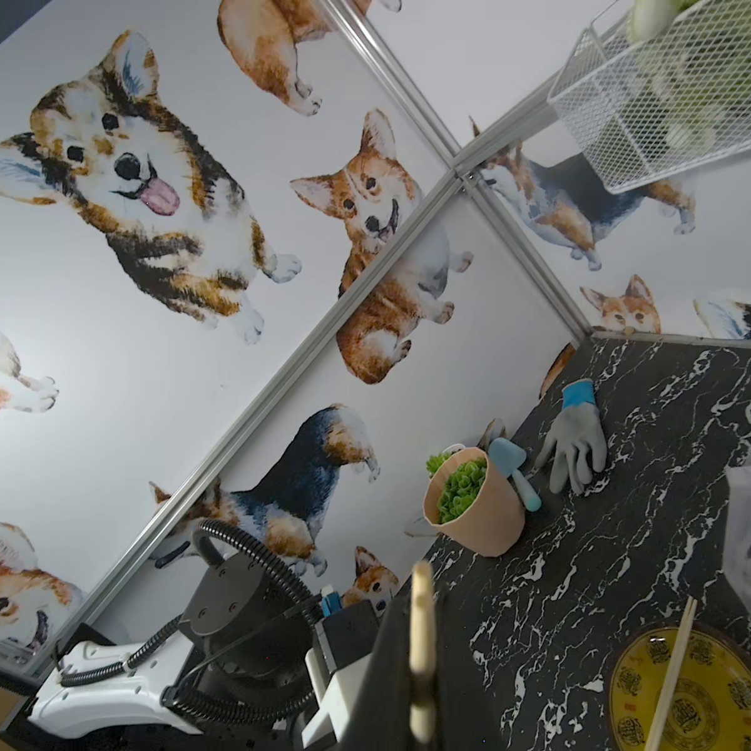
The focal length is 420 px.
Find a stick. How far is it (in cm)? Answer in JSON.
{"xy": [689, 611], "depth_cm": 42.5}
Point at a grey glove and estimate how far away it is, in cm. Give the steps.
Pixel: (577, 434)
Opposite edges: (557, 493), (595, 402)
Apparent span = √((595 − 557)² + (493 − 402)²) = 99 px
Real span ≈ 16.3 cm
Distance from the camera = focal length × real span ÷ apparent span = 420 × 16.3 ÷ 99 = 69.2 cm
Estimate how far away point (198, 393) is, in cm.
67.1
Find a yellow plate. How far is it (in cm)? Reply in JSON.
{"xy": [723, 715], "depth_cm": 37.2}
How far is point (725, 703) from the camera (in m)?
0.375
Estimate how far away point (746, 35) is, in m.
0.261
